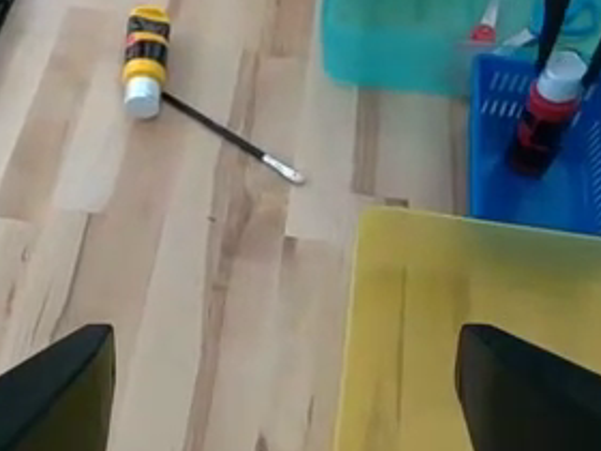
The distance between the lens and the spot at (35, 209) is 50 cm.
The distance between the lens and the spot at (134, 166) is 53 cm.
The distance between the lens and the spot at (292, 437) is 43 cm.
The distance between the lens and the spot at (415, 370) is 46 cm.
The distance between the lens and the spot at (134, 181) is 52 cm.
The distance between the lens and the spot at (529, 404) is 9 cm.
